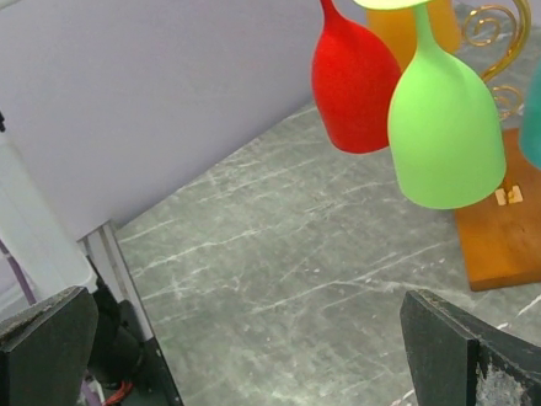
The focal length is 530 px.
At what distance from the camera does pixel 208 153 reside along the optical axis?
88.1cm

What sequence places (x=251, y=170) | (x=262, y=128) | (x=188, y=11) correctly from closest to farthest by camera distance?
(x=188, y=11), (x=251, y=170), (x=262, y=128)

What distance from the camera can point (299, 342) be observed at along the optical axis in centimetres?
57.7

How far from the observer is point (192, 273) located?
28.25 inches

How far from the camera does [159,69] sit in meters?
0.780

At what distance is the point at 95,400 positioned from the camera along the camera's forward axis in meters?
0.580

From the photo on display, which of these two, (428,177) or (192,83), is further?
(192,83)

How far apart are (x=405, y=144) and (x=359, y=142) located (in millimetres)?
94

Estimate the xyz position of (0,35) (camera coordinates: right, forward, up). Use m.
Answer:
(-0.336, 0.671, 0.208)

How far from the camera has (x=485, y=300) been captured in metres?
0.528

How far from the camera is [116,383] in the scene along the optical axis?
0.599 m

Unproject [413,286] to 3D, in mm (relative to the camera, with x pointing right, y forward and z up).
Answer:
(154, 572, -90)

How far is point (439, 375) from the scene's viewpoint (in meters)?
0.115

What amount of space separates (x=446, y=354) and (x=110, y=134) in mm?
750

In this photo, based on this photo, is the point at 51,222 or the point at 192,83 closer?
the point at 51,222

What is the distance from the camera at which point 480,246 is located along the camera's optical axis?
0.551 m

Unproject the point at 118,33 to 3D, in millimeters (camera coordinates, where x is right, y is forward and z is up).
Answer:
(-205, 732, 228)

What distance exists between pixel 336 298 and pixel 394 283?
6.6 cm

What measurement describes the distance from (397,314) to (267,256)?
19.6 cm

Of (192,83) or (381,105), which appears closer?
(381,105)

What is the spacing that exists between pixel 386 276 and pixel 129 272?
37.7cm

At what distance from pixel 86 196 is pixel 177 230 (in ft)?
0.522

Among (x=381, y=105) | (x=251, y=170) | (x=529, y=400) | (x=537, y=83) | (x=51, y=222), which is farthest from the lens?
(x=251, y=170)
